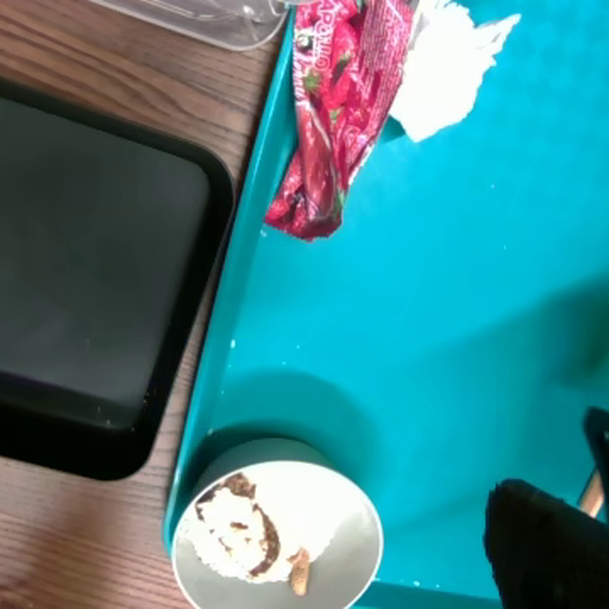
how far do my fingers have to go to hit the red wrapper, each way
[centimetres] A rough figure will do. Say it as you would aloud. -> six centimetres to the right, seven centimetres up, twenty-one centimetres forward
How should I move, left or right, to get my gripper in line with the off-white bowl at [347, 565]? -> right
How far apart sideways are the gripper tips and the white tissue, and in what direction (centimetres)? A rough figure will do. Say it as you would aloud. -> eleven centimetres to the right
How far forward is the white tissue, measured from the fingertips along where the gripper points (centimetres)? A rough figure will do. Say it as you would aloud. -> twenty-one centimetres
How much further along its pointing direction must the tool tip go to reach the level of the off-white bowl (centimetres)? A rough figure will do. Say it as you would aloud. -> sixteen centimetres
